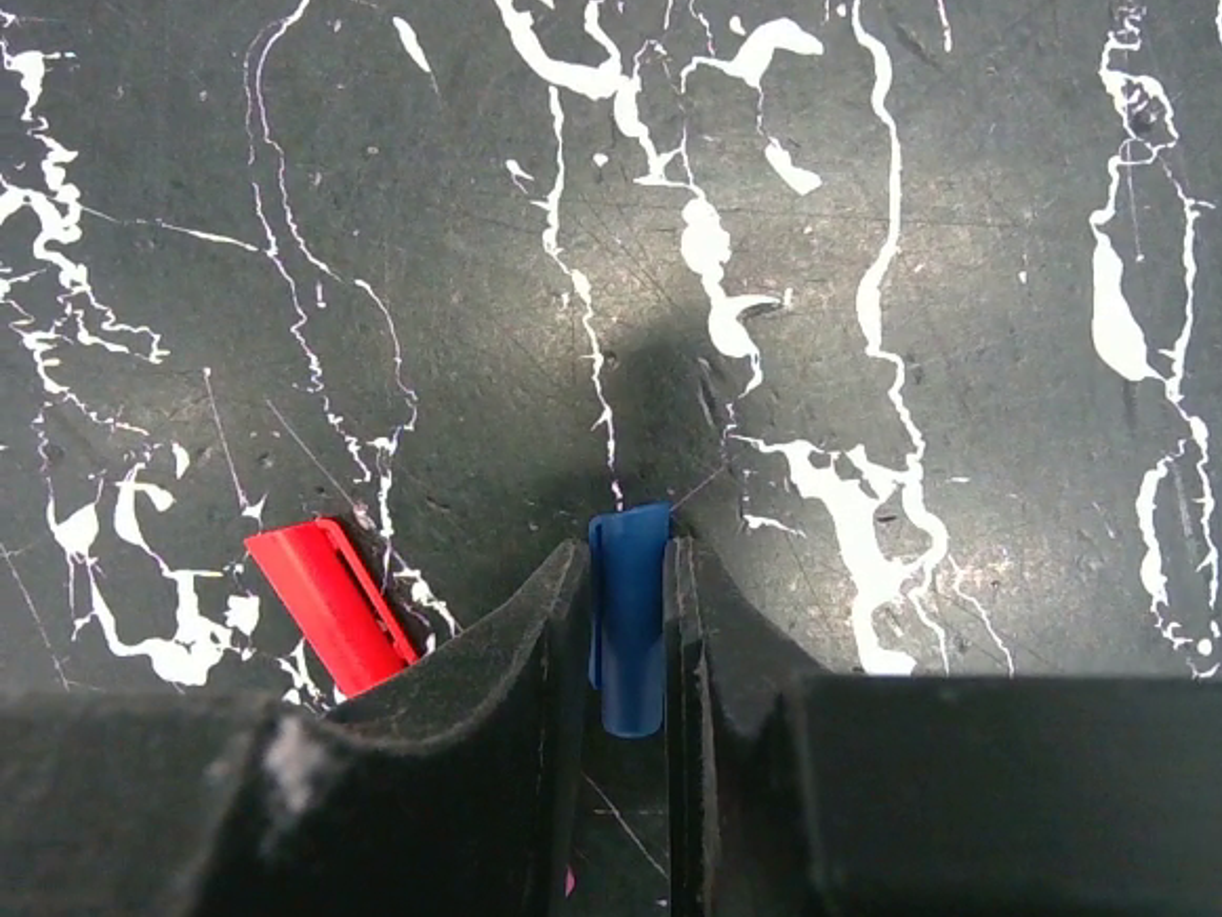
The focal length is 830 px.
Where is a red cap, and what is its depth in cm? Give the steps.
Location: (331, 596)
Edge pixels: (298, 622), (372, 574)
Size in the image = sqrt((372 - 298)^2 + (622 - 574)^2) = 88 px
Physical size: about 1.5 cm
Depth = focal length * physical size / size in the image = 830 * 1.5 / 88 = 14.1 cm
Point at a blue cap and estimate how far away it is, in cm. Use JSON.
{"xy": [629, 623], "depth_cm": 14.7}
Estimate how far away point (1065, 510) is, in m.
0.151
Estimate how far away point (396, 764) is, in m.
0.043
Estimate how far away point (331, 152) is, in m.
0.144
